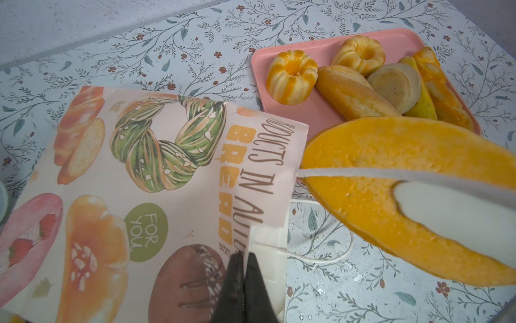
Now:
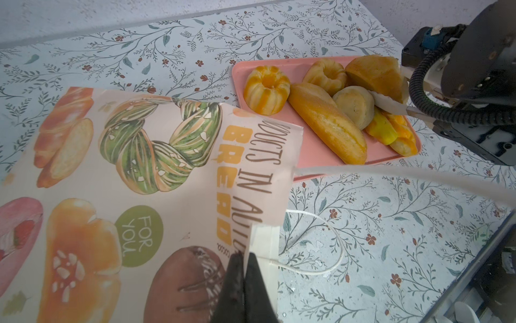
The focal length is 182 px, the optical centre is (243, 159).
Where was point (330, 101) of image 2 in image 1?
[365, 83]
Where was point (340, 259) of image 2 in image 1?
[374, 263]
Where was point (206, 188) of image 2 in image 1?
moved
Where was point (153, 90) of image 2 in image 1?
[173, 86]
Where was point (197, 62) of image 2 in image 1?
[215, 54]
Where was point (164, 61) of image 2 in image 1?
[183, 56]
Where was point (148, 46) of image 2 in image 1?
[167, 42]
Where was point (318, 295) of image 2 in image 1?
[348, 299]
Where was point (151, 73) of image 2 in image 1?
[171, 69]
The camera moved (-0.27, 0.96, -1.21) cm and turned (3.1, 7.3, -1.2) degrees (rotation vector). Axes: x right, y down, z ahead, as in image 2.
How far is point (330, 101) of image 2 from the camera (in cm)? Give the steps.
Same point in image 1: (365, 83)
Lens distortion: small
Without the rotation = (365, 83) rotated by (-3.1, -7.3, 1.2) degrees = (333, 101)
Shift in x = 333 - 330 = 3 px, too small to triangulate
Depth by eye ≈ 34.3 cm
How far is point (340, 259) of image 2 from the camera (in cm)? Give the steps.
Same point in image 1: (374, 263)
Lens distortion: small, but non-square pixels can throw off triangulation
Depth by eye ≈ 28.9 cm
